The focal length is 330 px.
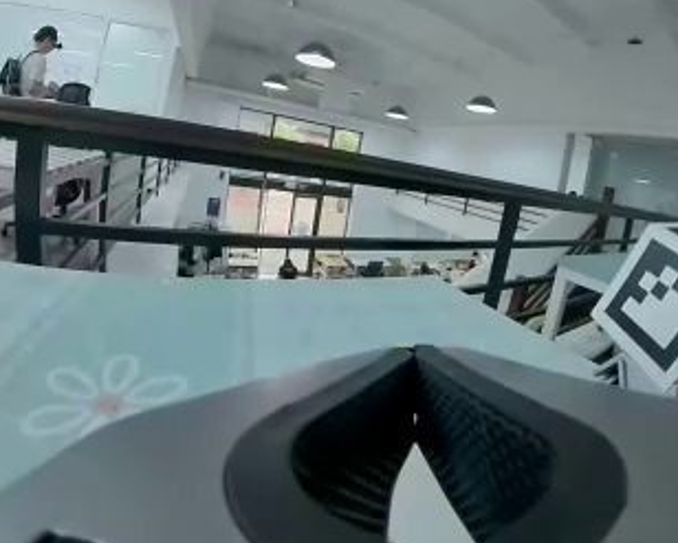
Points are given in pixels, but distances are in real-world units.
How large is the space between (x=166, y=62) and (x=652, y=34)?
677.7 centimetres

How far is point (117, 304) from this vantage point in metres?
0.460

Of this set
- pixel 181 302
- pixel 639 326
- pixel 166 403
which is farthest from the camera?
pixel 181 302

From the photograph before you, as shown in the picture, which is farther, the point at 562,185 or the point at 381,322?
the point at 562,185

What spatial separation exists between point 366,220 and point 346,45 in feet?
11.129

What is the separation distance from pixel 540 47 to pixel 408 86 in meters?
2.706

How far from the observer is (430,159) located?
245.92 inches

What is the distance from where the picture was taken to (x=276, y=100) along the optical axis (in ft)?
18.718

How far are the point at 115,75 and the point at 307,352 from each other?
4.813 metres

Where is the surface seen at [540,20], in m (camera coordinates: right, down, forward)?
(2.738, -3.464, 3.191)

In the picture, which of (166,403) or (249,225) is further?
(249,225)

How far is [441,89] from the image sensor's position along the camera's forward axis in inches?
224.92

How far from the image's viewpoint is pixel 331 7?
3.983 metres

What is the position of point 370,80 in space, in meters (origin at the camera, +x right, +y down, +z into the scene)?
(0.509, -3.690, 5.713)

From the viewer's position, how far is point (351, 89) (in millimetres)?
5790

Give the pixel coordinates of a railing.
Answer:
[263,168]

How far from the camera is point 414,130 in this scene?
620.5 centimetres

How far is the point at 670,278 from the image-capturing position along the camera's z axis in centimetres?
11.4
